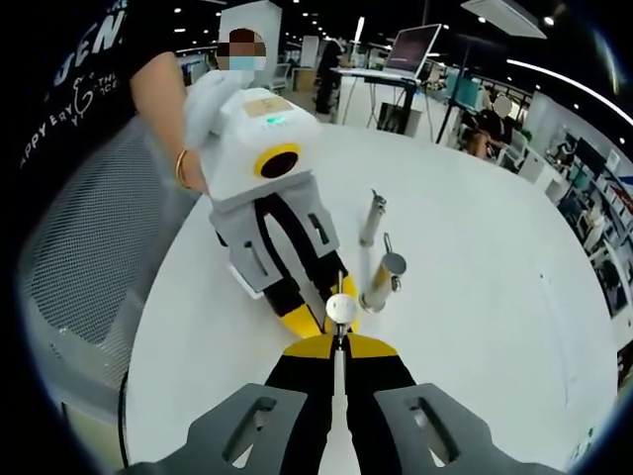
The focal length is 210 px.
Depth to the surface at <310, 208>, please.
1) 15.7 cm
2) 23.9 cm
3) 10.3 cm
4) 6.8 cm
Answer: 1)
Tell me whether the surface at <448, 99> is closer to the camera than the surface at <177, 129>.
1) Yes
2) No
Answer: 2)
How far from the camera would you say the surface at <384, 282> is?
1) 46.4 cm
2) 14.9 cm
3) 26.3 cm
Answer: 2)
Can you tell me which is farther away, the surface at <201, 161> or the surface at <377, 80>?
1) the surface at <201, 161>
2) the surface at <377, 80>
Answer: 2)
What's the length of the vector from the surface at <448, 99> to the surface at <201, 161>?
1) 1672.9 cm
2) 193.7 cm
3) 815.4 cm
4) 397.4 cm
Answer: 2)
